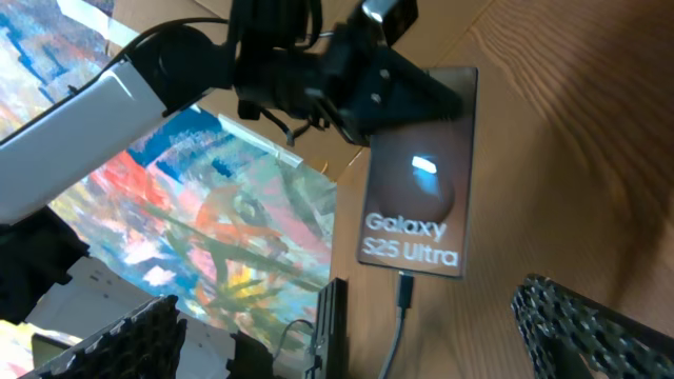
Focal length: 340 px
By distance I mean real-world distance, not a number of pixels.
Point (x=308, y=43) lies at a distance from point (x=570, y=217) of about 28.1 cm.
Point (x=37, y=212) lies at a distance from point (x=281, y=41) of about 28.1 cm.
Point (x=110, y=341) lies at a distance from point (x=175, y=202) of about 108.0 cm.
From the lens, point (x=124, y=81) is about 27.0 cm away.
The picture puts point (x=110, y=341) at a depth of 6.9 cm.
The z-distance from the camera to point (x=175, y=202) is 105.4 cm.
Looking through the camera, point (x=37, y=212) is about 32.1 cm away.
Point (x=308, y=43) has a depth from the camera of 31.7 cm.
